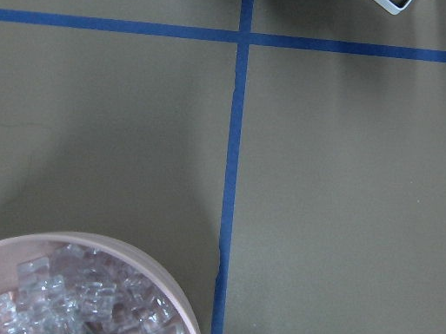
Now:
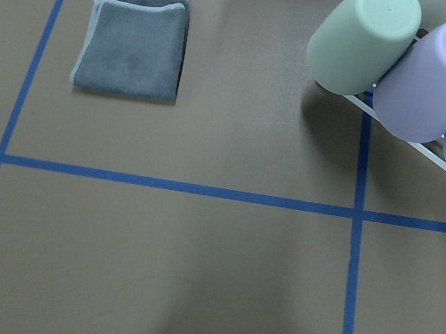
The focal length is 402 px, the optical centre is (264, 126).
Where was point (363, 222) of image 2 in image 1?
[250, 46]
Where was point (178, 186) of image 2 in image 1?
[20, 16]
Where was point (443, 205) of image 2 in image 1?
[343, 21]
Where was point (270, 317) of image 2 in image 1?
[146, 157]
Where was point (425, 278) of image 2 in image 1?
[319, 103]
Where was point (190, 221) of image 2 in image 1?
[40, 57]
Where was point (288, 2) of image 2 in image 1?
out of view
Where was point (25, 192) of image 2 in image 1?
out of view
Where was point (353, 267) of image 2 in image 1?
[238, 97]
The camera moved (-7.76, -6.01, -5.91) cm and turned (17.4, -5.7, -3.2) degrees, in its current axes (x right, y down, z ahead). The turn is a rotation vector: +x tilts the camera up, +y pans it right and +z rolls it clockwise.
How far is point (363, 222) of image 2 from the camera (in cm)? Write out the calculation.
Match in image 1: (250, 46)
Lens distortion: small
Without the rotation = (250, 46) rotated by (-17.4, 5.7, 3.2) degrees = (291, 170)
Shift in x = 291 − 363 = -72 px
Pixels from centre = 291 − 264 = 27 px
Depth = (focal length × move right − pixels from centre × move ahead) / shift = (402 × (-7.76) − 27 × (-5.91)) / (-72) = (-3119.52 − (-159.57)) / (-72) = -2959.95 / (-72) = 41.1 cm
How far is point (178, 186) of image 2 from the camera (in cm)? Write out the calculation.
Match in image 1: (20, 16)
Lens distortion: small
Without the rotation = (20, 16) rotated by (-17.4, 5.7, 3.2) degrees = (82, 132)
Shift in x = 82 − 178 = -96 px
Pixels from centre = 82 − 264 = -182 px
Depth = (focal length × move right − pixels from centre × move ahead) / shift = (402 × (-7.76) − (-182) × (-5.91)) / (-96) = (-3119.52 − 1075.62) / (-96) = -4195.14 / (-96) = 43.7 cm
